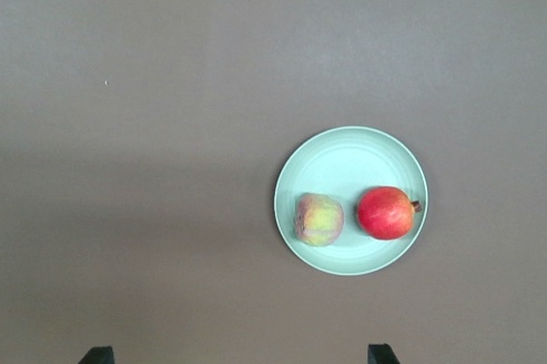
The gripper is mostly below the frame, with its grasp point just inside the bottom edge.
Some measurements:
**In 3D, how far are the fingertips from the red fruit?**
Looks like 444 mm.

